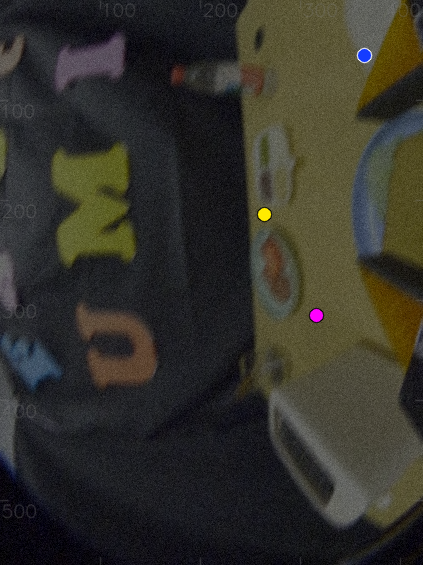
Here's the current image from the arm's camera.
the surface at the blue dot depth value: 18.3 cm
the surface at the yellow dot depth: 62.8 cm
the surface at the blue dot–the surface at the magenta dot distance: 43.1 cm
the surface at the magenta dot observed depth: 47.6 cm
